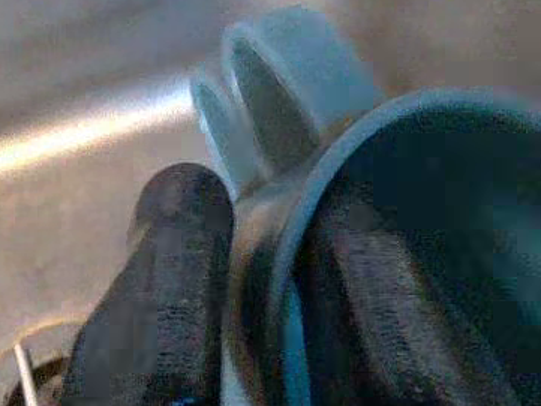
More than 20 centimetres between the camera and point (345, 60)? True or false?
false
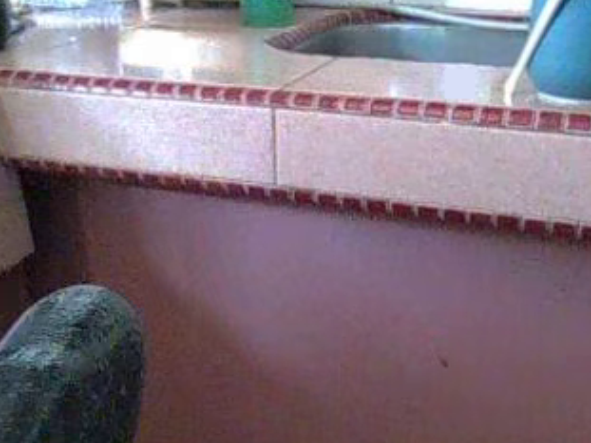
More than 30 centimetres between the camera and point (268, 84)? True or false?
true
